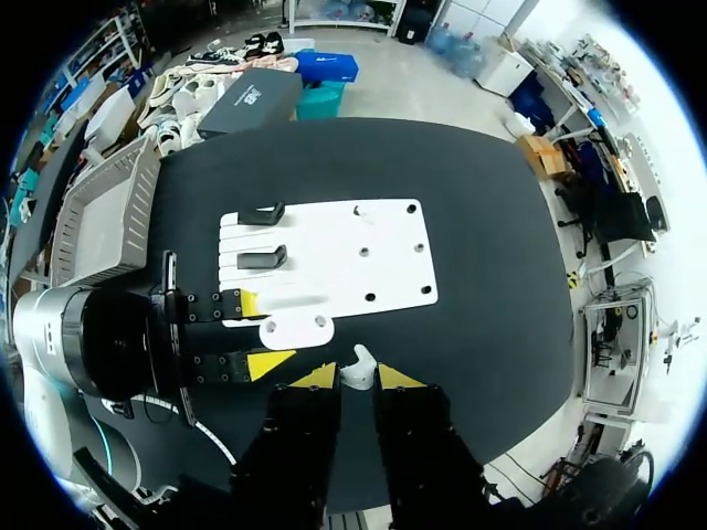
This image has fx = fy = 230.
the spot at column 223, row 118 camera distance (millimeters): 452
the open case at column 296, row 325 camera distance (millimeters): 146
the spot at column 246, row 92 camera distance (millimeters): 473
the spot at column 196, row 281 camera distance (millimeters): 276
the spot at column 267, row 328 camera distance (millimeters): 142
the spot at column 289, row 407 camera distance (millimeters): 85
